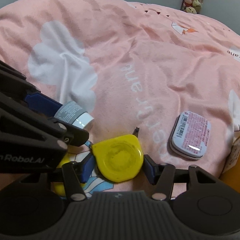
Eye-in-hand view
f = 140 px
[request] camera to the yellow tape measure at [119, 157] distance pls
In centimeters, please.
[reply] Depth: 13.4 centimeters.
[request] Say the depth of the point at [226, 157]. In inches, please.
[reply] That's 6.1 inches.
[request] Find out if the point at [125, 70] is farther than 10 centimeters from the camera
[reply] yes
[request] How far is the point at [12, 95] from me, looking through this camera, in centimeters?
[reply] It's 10.3 centimeters away.
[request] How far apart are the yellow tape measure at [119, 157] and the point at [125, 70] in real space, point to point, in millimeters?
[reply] That's roughly 117 millimeters.
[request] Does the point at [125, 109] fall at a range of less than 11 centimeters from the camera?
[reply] no
